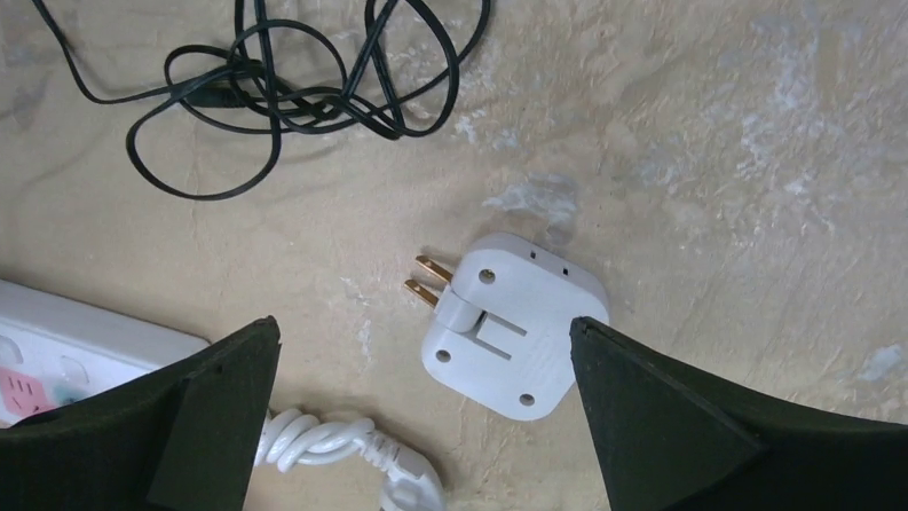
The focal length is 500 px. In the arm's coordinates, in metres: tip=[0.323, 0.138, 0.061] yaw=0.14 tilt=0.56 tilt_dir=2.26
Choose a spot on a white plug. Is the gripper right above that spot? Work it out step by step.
White plug: at (518, 292)
Spot straight below the gripper: (456, 283)
Error right in the picture ≈ 0.022 m
Error up in the picture ≈ 0.000 m
Picture right, in the arm's axes = (cos(yaw), sin(yaw)) = (cos(0.14), sin(0.14)) = (0.990, 0.140)
Picture up, in the arm's axes = (-sin(yaw), cos(yaw)) = (-0.140, 0.990)
Move = error right · picture right + error up · picture up = 0.022 · (0.990, 0.140) + 0.000 · (-0.140, 0.990) = (0.022, 0.003) m
New position = tip + move = (0.323, 0.138) + (0.022, 0.003) = (0.345, 0.141) m
Distance to move = √(0.022² + 0.003²) = 0.022 m
Lined up (within 0.02 m)? 0.022 ≥ 0.02, so no
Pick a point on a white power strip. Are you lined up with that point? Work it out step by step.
White power strip: at (60, 350)
Spot straight below the gripper: (456, 283)
Error right in the picture ≈ -0.194 m
Error up in the picture ≈ -0.056 m
Picture right, in the arm's axes = (cos(yaw), sin(yaw)) = (cos(0.14), sin(0.14)) = (0.990, 0.140)
Picture up, in the arm's axes = (-sin(yaw), cos(yaw)) = (-0.140, 0.990)
Move = error right · picture right + error up · picture up = -0.194 · (0.990, 0.140) + (-0.056) · (-0.140, 0.990) = (-0.184, -0.083) m
New position = tip + move = (0.323, 0.138) + (-0.184, -0.083) = (0.139, 0.055) m
Distance to move = √((-0.184)² + (-0.083)²) = 0.202 m
Lined up (within 0.02 m)? 0.202 ≥ 0.02, so no
